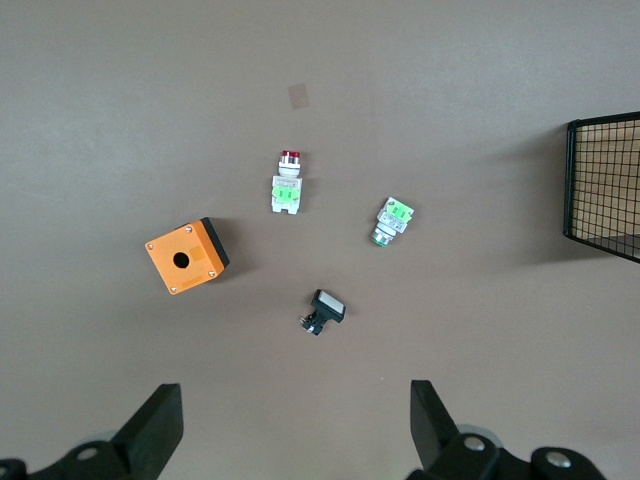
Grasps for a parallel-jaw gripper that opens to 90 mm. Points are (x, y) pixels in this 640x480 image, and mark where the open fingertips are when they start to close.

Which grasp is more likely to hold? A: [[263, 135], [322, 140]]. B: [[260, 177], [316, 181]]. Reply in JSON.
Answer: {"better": "B", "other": "misses"}

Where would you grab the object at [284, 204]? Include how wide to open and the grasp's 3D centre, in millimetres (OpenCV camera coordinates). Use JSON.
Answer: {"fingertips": [[268, 178], [309, 184]], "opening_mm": 57, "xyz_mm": [-47, -86, 529]}

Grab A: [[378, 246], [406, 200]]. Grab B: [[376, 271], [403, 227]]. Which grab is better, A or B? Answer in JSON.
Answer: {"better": "A", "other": "finger_hits_object"}

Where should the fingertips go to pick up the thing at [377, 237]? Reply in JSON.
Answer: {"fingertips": [[369, 211], [406, 232]]}

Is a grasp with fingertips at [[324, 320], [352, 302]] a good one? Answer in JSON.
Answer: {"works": true}

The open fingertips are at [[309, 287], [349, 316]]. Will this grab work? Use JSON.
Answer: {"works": true}

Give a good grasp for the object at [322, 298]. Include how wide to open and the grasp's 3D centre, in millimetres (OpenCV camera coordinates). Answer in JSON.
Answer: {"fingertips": [[307, 290], [349, 316]], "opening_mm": 73, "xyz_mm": [7, 86, 566]}

